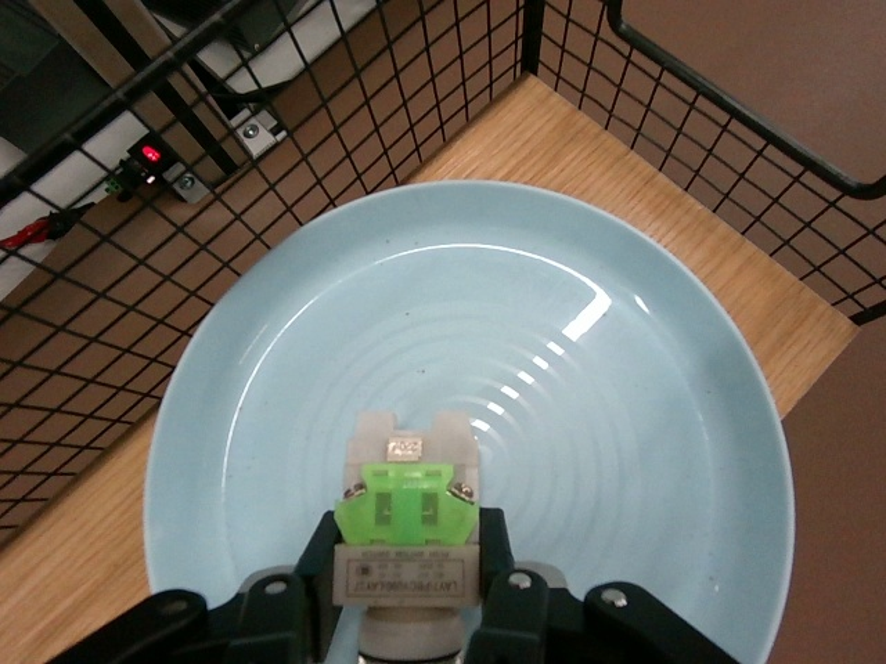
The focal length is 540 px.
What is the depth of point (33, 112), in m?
0.392
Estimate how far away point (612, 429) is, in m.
0.172
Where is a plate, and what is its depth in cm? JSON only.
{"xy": [623, 415], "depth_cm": 17.2}
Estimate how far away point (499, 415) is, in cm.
17.8
